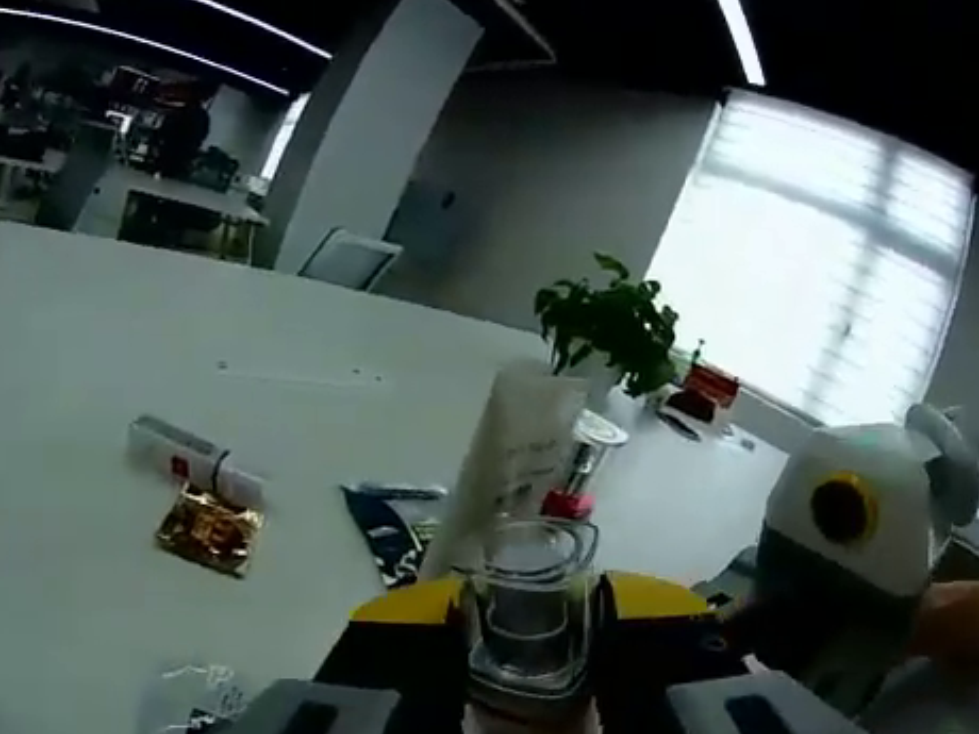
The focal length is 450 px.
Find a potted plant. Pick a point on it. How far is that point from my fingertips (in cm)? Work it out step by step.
Where the fingertips would meet: pixel (520, 545), depth ≈ 12.4 cm
Potted plant: pixel (611, 335), depth ≈ 99.6 cm
Forward = object depth - fingertip depth = 99.6 - 12.4 = 87.2 cm
Right of the fingertips ≈ 18.6 cm
Down from the fingertips ≈ -13.3 cm
Total distance = √(forward² + right² + down²) = √(87.2² + 18.6² + (-13.3)²) = 90.1 cm
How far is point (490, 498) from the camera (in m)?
0.15
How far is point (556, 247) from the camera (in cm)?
278.1
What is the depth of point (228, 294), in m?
0.65
